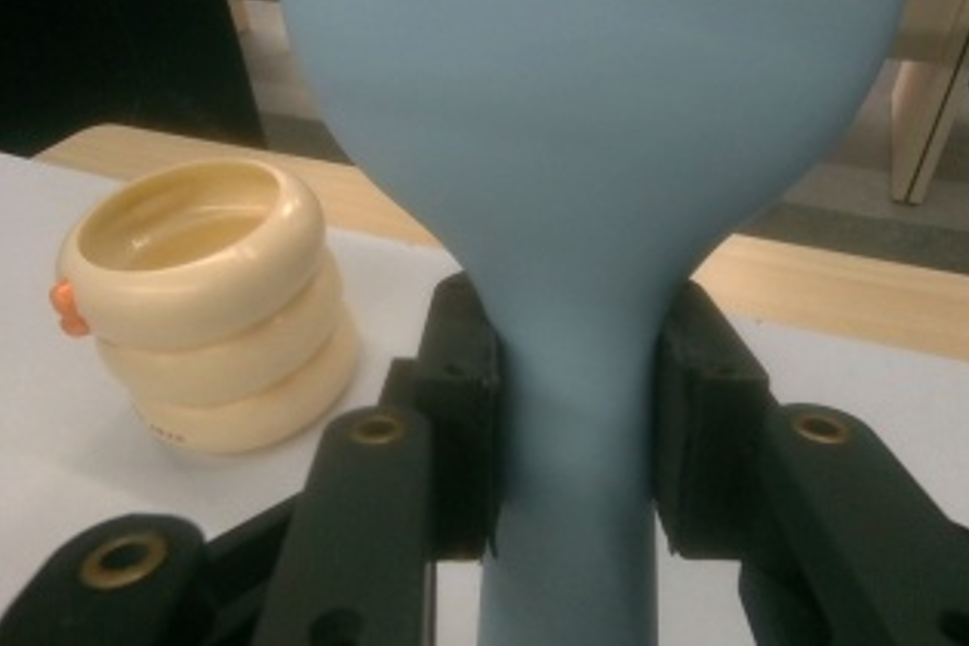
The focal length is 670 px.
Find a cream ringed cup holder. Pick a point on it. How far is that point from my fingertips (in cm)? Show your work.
Where the fingertips would meet: pixel (556, 328), depth: about 11.2 cm
Cream ringed cup holder: pixel (198, 278), depth: about 23.6 cm
Ahead = object depth - fingertip depth = 23.6 - 11.2 = 12.4 cm
Right of the fingertips: about -11.6 cm
Down from the fingertips: about -0.8 cm
Total distance = sqrt(ahead^2 + right^2 + down^2) = sqrt(12.4^2 + (-11.6)^2 + (-0.8)^2) = 17.0 cm
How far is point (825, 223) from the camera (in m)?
1.489
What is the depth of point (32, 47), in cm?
98.5
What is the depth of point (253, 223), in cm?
29.9
